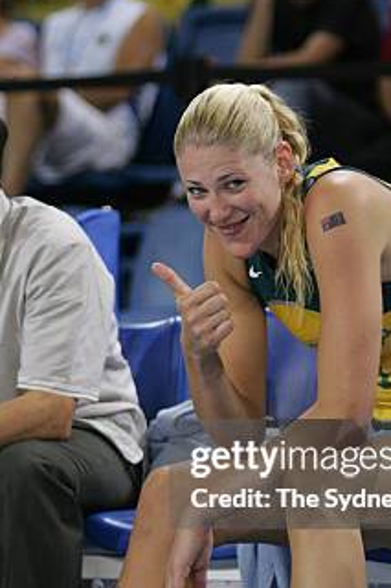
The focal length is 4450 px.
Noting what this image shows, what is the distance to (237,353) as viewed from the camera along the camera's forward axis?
7547 millimetres

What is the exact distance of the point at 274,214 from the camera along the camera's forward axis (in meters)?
7.17

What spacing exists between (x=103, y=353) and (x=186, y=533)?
4.73 feet

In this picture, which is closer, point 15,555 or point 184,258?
point 15,555

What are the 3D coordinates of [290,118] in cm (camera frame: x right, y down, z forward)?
(16, -29, 735)

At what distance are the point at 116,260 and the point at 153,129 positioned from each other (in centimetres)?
481

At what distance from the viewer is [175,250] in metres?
11.9

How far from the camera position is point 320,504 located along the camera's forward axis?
267 inches

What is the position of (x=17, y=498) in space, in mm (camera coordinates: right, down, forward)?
(-311, 358, 7775)

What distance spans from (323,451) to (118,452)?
1.61 meters

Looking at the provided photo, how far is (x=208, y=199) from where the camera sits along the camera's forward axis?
7109mm

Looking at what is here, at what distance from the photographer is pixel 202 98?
7.12 m

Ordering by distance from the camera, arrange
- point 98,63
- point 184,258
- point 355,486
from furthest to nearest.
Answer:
point 98,63 → point 184,258 → point 355,486

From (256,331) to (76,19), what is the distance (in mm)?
7491

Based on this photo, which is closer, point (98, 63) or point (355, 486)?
point (355, 486)

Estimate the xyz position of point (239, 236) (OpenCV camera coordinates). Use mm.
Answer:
(71, -94, 7195)

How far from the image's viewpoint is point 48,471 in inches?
309

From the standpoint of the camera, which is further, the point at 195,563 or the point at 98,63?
the point at 98,63

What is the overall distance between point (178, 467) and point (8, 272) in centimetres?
147

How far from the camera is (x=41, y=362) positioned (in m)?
8.20

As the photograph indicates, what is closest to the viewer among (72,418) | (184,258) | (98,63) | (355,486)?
(355,486)

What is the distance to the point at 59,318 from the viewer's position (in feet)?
27.1

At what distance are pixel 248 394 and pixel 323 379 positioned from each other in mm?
668
